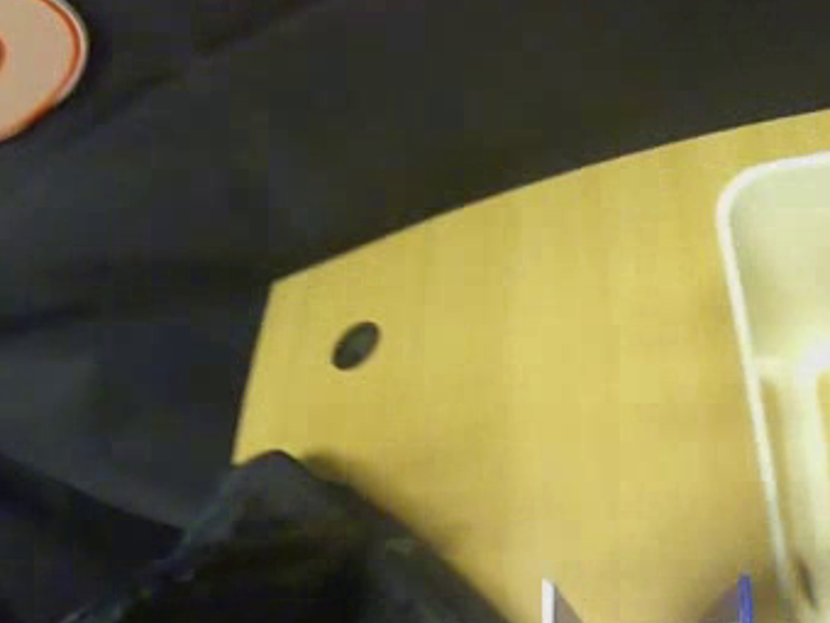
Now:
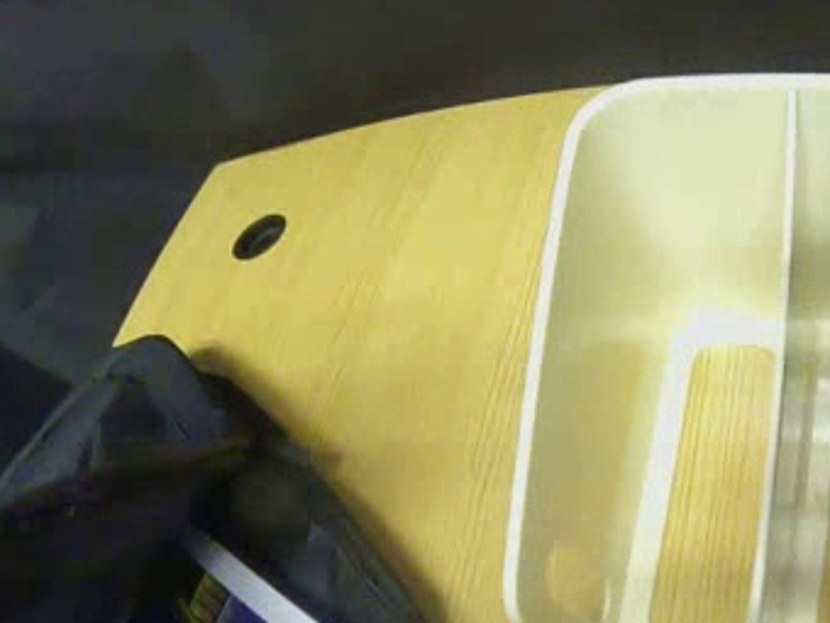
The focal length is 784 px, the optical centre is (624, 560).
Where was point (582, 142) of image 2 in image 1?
[731, 224]
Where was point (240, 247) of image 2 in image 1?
[338, 358]
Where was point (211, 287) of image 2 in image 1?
[319, 398]
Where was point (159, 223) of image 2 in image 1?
[233, 349]
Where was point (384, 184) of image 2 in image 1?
[464, 274]
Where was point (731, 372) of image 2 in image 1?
out of view
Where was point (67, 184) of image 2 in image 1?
[122, 321]
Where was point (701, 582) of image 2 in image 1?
out of view
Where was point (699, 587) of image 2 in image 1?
out of view
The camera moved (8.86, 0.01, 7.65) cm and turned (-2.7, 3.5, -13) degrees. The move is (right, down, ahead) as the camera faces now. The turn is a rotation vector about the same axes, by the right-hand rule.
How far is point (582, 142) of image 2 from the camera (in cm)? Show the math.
Same point in image 1: (731, 224)
Lens distortion: too large to triangulate
Estimated depth ≈ 27.4 cm
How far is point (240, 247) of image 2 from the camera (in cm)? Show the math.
Same point in image 1: (338, 358)
Lens distortion: too large to triangulate
Estimated depth ≈ 60.2 cm
